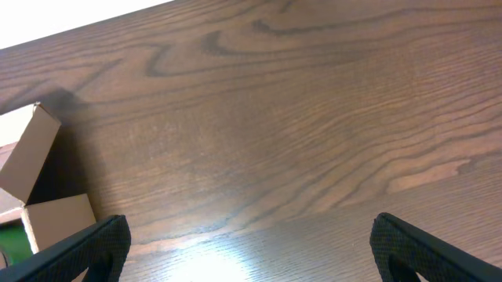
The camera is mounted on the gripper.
Relative to my fingertips, how far to the side is the lid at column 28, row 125? Answer: Should be 10.5 inches left.
find the forward offset of the lid from the fingertips along the approach axis Answer: 8.3 inches or so.
